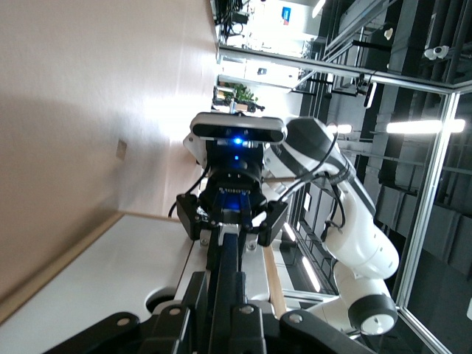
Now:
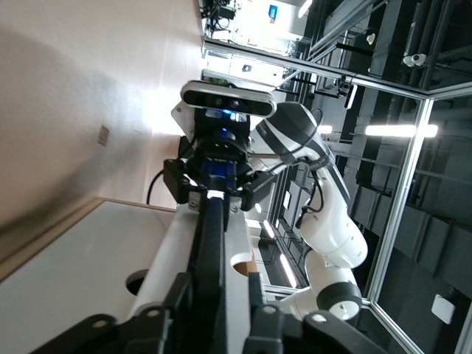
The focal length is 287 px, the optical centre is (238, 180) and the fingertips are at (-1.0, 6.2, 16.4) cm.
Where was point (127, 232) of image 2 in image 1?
[148, 248]
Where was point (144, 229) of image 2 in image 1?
[165, 245]
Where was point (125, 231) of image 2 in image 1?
[145, 246]
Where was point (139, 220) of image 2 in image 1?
[159, 235]
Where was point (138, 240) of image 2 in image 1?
[158, 257]
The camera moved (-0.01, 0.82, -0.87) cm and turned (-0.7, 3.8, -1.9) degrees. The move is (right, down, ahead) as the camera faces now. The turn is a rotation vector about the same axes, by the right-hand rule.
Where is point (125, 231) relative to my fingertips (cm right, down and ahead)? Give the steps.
Match in image 1: (145, 246)
Lens distortion: small
Without the rotation = (145, 246) rotated by (0.7, -3.8, 1.9) degrees = (122, 240)
Parallax in y = 240 − 231 = 9 px, too small to triangulate
Depth by eye ≈ 31.8 cm
Right of the camera ≈ -12.7 cm
Down from the camera ≈ 5.7 cm
Offset = (right, down, depth) − fingertips = (-12.7, 5.7, 31.8) − (-1.0, 6.2, 16.4) = (-11.7, -0.5, 15.4) cm
Between the fingers? no
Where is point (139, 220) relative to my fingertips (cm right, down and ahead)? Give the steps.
Match in image 1: (159, 235)
Lens distortion: small
Without the rotation = (159, 235) rotated by (0.7, -3.8, 1.9) degrees = (137, 229)
Parallax in y = 229 − 220 = 9 px, too small to triangulate
Depth by eye ≈ 34.8 cm
Right of the camera ≈ -12.1 cm
Down from the camera ≈ 5.0 cm
Offset = (right, down, depth) − fingertips = (-12.1, 5.0, 34.8) − (-1.0, 6.2, 16.4) = (-11.1, -1.2, 18.4) cm
Between the fingers? no
